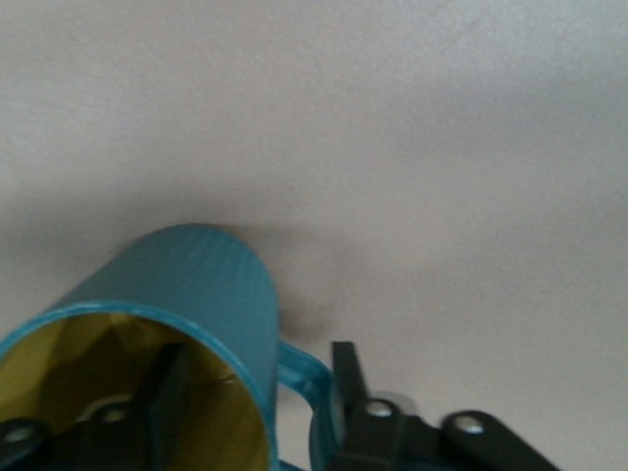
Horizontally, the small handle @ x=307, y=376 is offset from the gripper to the right.
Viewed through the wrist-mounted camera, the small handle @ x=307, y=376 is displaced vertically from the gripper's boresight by 10mm down.
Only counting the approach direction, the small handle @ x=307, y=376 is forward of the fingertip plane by 12mm.
